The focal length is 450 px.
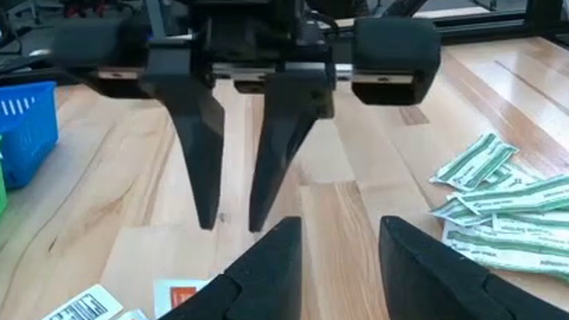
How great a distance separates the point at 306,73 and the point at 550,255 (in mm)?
177

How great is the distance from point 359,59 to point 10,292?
0.816ft

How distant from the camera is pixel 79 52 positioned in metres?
0.220

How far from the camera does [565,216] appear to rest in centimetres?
27.8

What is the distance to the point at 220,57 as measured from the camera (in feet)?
0.711

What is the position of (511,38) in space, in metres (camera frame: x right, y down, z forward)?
(0.307, -0.165, 0.596)

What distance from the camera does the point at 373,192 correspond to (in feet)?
1.082

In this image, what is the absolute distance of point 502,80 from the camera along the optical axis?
0.484m

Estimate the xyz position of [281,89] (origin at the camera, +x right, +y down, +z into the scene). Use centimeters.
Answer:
(-0.1, -3.3, 21.0)

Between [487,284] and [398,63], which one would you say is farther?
[398,63]

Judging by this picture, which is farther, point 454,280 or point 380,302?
point 380,302

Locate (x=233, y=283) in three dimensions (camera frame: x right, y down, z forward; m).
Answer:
(-0.008, 0.019, 0.071)

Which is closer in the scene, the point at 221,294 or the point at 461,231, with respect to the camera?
the point at 221,294

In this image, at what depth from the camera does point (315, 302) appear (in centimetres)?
24.8

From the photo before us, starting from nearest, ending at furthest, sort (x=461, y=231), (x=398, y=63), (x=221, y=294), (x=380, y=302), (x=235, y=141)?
(x=221, y=294) < (x=398, y=63) < (x=380, y=302) < (x=461, y=231) < (x=235, y=141)

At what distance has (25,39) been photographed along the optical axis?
11.684 feet

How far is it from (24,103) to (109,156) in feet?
0.341

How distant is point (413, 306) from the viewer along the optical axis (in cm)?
8.1

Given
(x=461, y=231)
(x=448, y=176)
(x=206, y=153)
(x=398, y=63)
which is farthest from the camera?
(x=448, y=176)

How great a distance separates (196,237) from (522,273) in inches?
7.99

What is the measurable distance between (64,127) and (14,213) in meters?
0.153

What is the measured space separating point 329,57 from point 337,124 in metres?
0.225

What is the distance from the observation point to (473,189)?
31.8cm
